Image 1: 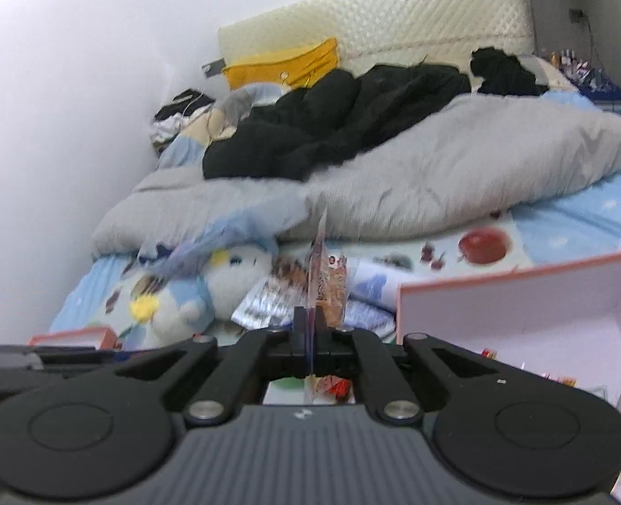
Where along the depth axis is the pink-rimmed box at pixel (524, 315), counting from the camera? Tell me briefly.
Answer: Close to 36.1 cm.
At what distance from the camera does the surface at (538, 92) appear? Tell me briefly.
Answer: Somewhere near 99.2 cm.
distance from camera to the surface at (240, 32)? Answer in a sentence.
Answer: Its depth is about 159.9 cm.
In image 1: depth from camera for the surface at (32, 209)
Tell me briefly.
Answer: About 97.6 cm from the camera.
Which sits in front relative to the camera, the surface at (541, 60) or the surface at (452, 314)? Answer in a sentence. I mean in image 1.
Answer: It's the surface at (452, 314).
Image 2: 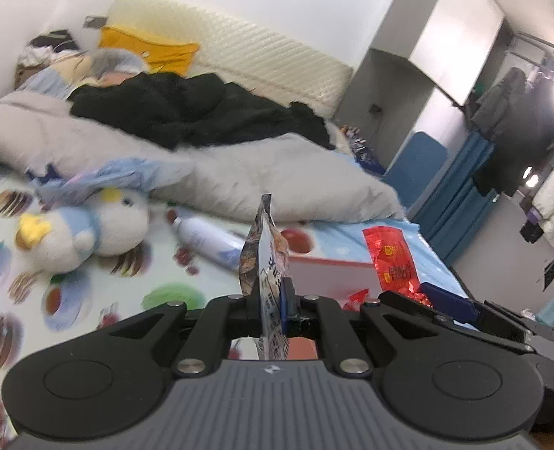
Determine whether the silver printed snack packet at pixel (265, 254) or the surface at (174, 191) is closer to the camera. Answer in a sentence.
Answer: I'd say the silver printed snack packet at pixel (265, 254).
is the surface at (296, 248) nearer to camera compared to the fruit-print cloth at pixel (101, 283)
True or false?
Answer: false
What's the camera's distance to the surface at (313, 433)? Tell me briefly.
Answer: Around 4.0 cm.
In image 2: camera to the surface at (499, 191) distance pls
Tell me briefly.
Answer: 130.7 cm or so.
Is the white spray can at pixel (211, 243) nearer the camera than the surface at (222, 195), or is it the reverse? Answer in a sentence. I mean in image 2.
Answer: The white spray can at pixel (211, 243) is nearer.
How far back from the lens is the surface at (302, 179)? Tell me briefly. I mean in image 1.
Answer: Depth: 70.0 cm.
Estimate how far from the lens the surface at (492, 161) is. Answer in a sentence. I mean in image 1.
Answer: That's 54.3 cm.
